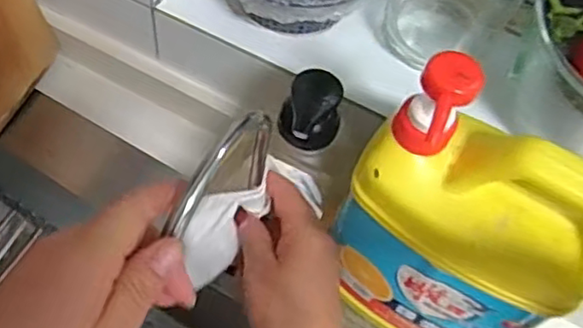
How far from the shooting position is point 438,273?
42.1 centimetres

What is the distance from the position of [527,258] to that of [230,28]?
0.283 meters

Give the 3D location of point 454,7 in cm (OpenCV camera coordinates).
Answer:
(11.8, -11.6, 48.5)

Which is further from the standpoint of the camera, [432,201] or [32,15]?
[32,15]

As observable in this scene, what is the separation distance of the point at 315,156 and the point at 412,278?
0.105 metres

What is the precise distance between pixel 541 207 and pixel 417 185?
0.066 metres

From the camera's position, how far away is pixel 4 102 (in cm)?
57.3

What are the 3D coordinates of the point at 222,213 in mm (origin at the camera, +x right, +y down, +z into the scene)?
(-49, 34, 444)

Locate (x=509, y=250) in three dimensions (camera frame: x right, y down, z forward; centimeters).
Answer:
(11.7, 4.6, 37.8)

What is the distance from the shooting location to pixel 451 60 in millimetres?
340

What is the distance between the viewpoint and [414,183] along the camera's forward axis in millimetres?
385

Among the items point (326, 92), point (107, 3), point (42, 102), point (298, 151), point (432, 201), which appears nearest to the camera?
point (432, 201)

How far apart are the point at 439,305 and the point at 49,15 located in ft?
1.364

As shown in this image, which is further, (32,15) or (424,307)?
(32,15)

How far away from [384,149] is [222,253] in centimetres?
13.9

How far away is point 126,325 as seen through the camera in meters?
0.255

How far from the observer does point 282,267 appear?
0.402 m

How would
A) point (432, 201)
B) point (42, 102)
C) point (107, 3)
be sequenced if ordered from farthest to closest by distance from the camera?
point (42, 102) > point (107, 3) > point (432, 201)

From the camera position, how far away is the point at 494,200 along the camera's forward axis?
0.381 metres

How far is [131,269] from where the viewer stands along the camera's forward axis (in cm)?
26.6

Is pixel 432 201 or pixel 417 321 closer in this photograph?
pixel 432 201

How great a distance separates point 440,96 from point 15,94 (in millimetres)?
424

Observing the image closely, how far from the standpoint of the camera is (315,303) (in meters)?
0.398
